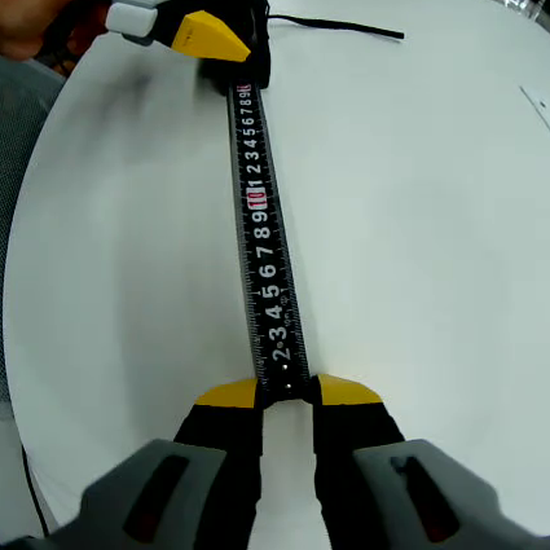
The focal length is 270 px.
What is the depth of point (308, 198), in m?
0.153
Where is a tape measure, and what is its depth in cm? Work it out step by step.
Location: (275, 324)
Edge pixels: (240, 245), (285, 238)
Size in the image = sqrt((285 - 240)^2 + (245 - 238)^2) = 46 px
Actual size ≈ 2.1 cm
Distance = focal length * actual size / size in the image = 270 * 2.1 / 46 = 12.3 cm
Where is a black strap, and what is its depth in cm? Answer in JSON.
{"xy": [331, 25], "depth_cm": 20.9}
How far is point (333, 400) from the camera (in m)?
0.084
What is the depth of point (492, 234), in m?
0.143
